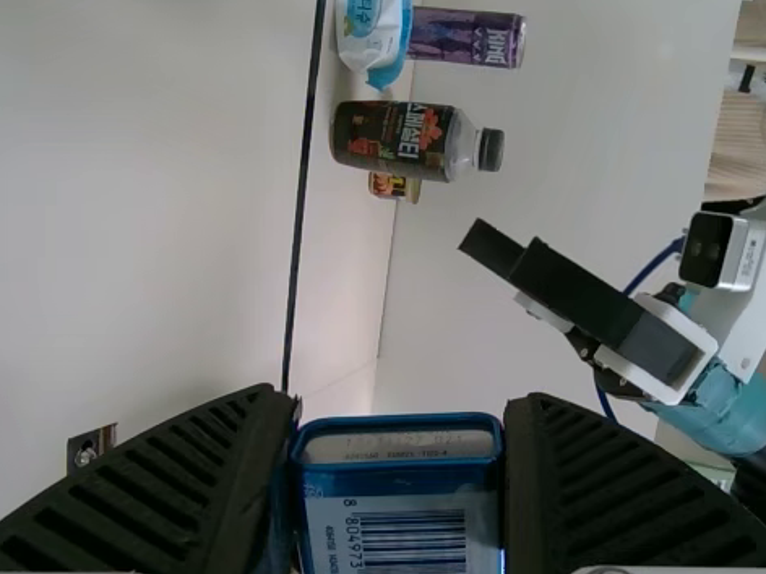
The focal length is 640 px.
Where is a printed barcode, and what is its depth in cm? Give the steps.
Position in the image: (414, 550)
Opposite edges: (366, 569), (466, 566)
Span in pixels = sqrt((466 - 366)^2 + (569 - 566)^2) = 100 px
True span: about 1.8 cm
Depth = focal length * true span / span in pixels = 640 * 1.8 / 100 = 11.5 cm
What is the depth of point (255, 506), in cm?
9.0
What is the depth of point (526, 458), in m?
0.099
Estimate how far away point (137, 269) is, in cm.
37.4
